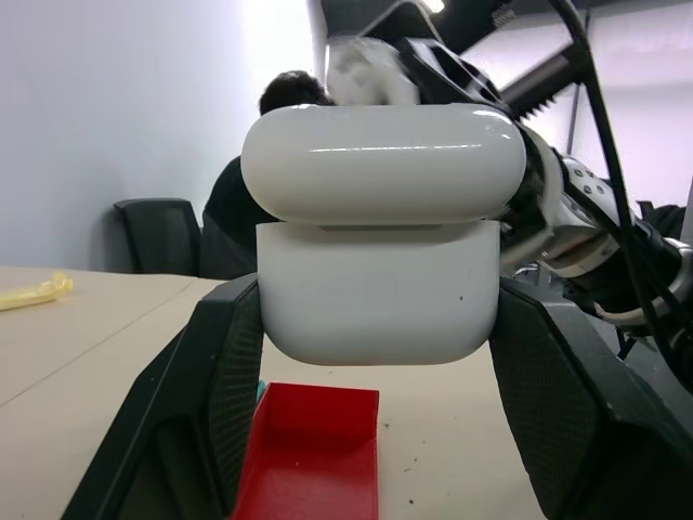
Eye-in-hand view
Of the spot at (x=613, y=320) and the spot at (x=431, y=293), the one with the larger depth is the spot at (x=613, y=320).
Between the spot at (x=217, y=382) and the spot at (x=70, y=368), the greater distance from the camera belongs to the spot at (x=70, y=368).
The segment joining the spot at (x=267, y=310) and the spot at (x=613, y=320) has a length of 293 millimeters.
A string stretched from the spot at (x=453, y=156) to the spot at (x=217, y=382) would measure 53 millimeters.
When the spot at (x=557, y=504) and the spot at (x=267, y=310) are compared by distance to the camera, the closer is the spot at (x=557, y=504).
The photo places the spot at (x=453, y=156) at a depth of 73 millimeters.
Taking depth into account, the spot at (x=557, y=504) and the spot at (x=70, y=368) are 430 millimeters apart.
